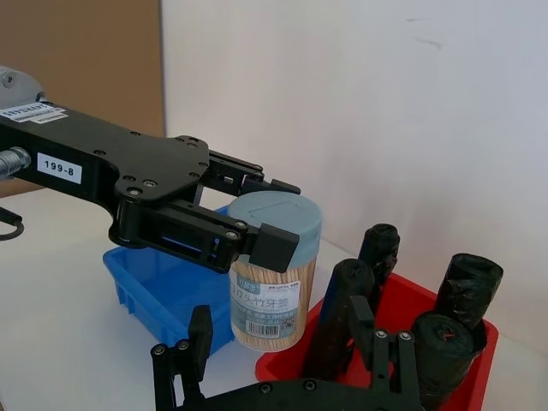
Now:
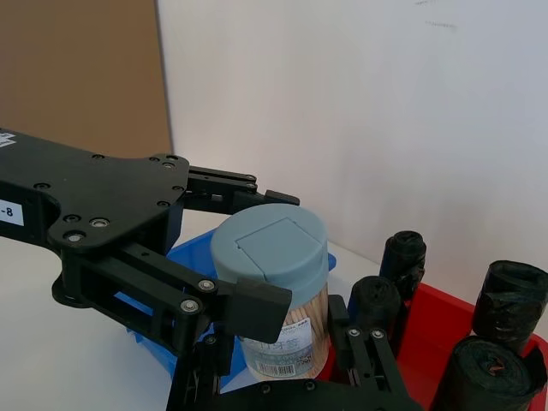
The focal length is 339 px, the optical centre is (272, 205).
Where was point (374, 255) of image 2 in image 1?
[352, 247]
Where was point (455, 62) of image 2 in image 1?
[437, 76]
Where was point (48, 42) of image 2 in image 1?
[51, 20]
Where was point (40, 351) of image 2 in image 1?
[35, 317]
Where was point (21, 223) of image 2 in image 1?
[79, 182]
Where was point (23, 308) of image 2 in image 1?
[17, 277]
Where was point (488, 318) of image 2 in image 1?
[447, 302]
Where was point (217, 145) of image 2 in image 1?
[210, 134]
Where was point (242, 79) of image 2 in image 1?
[240, 73]
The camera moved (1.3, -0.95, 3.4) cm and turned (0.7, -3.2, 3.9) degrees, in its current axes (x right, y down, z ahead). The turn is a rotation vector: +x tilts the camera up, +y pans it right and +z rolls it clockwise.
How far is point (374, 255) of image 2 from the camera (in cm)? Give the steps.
Match in image 1: (352, 247)
Lens distortion: small
Without the rotation = (352, 247) rotated by (-0.7, 3.2, -3.9) degrees = (375, 246)
Disparity in y = 246 - 255 = -9 px, too small to triangulate
Depth ≈ 55.9 cm
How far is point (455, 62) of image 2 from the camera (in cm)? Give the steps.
Match in image 1: (437, 76)
Lens distortion: small
Without the rotation = (437, 76) rotated by (-0.7, 3.2, -3.9) degrees = (451, 65)
Disparity in x = 451 - 455 = -4 px, too small to triangulate
Depth ≈ 39.2 cm
